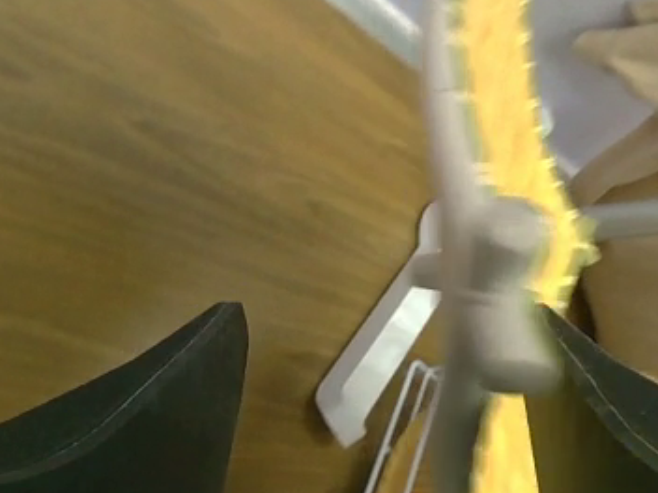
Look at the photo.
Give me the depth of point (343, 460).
18 inches
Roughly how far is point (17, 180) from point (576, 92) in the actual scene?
18 inches
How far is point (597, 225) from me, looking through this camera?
18 inches
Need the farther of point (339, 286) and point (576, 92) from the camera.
Point (576, 92)
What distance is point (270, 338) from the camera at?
17 inches
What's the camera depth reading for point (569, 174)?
27 inches
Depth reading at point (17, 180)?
13 inches
